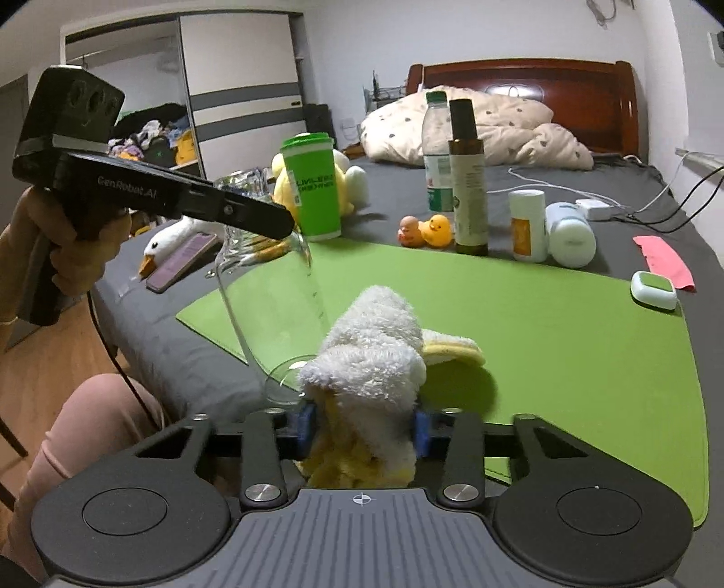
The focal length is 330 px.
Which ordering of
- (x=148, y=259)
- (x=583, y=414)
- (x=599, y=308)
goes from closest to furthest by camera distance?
(x=583, y=414), (x=599, y=308), (x=148, y=259)

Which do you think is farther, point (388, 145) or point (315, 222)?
point (388, 145)

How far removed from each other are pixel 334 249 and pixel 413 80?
2.078 meters

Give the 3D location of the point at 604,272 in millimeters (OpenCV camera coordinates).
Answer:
(280, -47, 314)

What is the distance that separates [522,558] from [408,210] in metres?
0.636

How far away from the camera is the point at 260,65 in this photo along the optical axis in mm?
2065

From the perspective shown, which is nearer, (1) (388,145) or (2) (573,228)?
(2) (573,228)

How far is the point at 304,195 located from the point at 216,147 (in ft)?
6.939

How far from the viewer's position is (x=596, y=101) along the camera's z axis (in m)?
1.233

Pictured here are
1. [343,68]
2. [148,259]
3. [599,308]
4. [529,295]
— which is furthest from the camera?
[343,68]

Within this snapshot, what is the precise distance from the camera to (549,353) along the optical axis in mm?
230

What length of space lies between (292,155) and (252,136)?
223.1 centimetres

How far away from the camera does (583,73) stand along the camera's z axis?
1.195 metres

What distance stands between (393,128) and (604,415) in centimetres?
126.2

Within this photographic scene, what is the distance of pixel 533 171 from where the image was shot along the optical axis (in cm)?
90.6

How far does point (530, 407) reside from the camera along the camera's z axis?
19.3 cm

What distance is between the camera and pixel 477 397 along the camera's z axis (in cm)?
21.1

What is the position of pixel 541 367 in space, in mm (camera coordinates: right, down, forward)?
(131, 40, 219)

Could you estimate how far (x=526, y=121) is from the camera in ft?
3.345

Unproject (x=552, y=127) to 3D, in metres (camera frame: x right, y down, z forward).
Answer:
(0.704, -0.685, 0.963)

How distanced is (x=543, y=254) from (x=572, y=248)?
0.040 m

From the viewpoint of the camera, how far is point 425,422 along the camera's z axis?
96mm

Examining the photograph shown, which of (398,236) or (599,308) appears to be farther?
(398,236)
